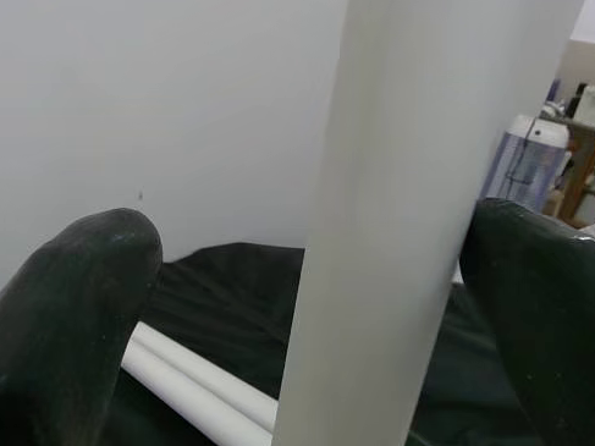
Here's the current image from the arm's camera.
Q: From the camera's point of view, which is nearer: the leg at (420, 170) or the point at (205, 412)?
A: The leg at (420, 170) is closest.
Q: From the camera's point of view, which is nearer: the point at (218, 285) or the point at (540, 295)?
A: The point at (540, 295) is closest.
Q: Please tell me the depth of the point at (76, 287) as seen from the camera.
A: I'd say 7 cm.
